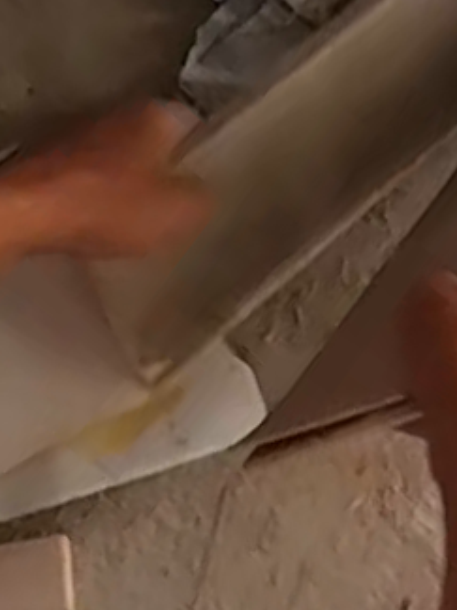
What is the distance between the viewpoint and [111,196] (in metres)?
0.486

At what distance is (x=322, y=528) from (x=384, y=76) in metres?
0.255

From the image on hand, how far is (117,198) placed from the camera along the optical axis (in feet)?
1.603

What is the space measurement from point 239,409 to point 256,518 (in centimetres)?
6.8

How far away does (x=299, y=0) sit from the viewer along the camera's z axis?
0.759 m

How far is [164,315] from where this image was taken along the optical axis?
0.607 m

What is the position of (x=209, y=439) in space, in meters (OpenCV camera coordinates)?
(-0.011, 0.078, 0.649)

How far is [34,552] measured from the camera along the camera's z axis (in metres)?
0.605

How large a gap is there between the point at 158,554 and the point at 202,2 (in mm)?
380

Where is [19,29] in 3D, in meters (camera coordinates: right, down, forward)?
(-0.143, -0.190, 0.789)

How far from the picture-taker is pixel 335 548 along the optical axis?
624 mm

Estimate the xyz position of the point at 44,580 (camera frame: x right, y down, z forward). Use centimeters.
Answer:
(-9.8, 14.7, 60.3)

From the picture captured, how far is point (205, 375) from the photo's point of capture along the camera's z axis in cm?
65.9

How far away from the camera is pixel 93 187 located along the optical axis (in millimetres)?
478

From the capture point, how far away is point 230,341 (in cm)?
67.0
